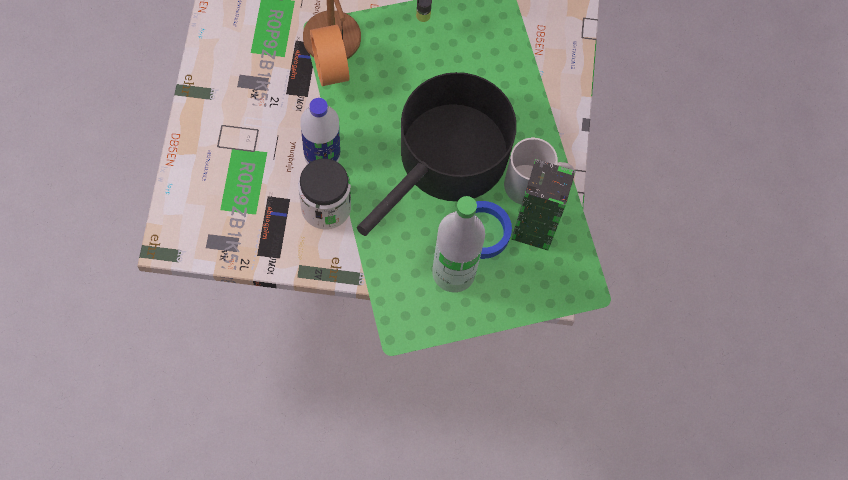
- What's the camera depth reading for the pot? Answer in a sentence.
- Measured from the camera, the pot is 2.26 metres away.
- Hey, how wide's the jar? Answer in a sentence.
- Side to side, the width of the jar is about 0.09 metres.
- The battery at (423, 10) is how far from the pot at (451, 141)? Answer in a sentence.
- The 3D distance between the pot at (451, 141) and the battery at (423, 10) comes to 0.24 metres.
